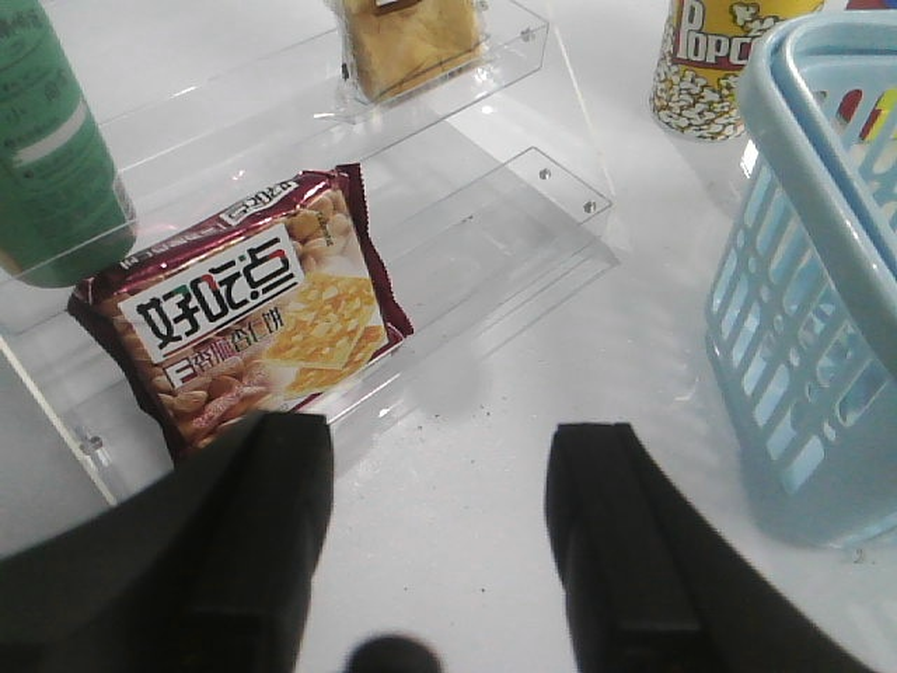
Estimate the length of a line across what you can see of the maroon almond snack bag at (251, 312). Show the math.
Physical size ≈ 13.4 cm
Endpoints: (126, 375), (374, 251)
Size in pixels = √((374 − 126)² + (375 − 251)²) = 277 px
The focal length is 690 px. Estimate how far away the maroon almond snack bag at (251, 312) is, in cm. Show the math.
Distance = focal length × physical size / size in pixels = 690 × 13.4 / 277 = 33.4 cm
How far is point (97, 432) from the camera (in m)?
0.391
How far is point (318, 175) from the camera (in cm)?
34.2
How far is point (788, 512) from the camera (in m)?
0.351
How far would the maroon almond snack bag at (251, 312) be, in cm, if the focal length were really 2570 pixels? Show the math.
Distance = focal length × physical size / size in pixels = 2570 × 13.4 / 277 = 124.3 cm
